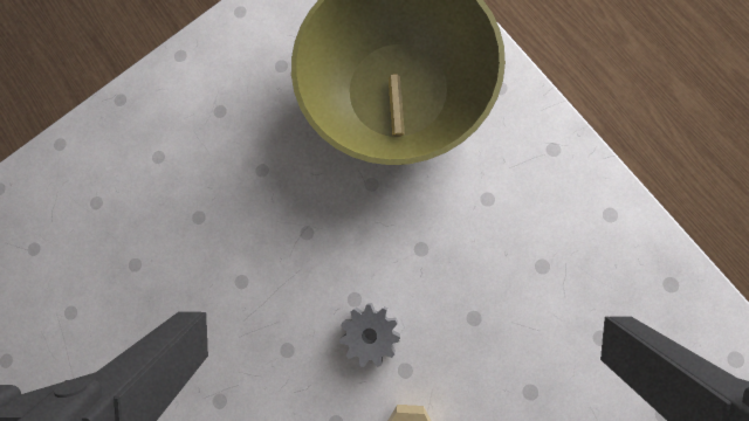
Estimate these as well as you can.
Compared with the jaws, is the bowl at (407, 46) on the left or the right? Right
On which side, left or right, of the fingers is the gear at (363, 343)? Left
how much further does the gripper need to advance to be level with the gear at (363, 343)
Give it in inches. ~4.3 in
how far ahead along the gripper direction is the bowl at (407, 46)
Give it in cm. ~16.5 cm
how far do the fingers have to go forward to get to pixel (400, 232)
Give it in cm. ~13.7 cm
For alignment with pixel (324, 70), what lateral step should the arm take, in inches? 1.5 in left
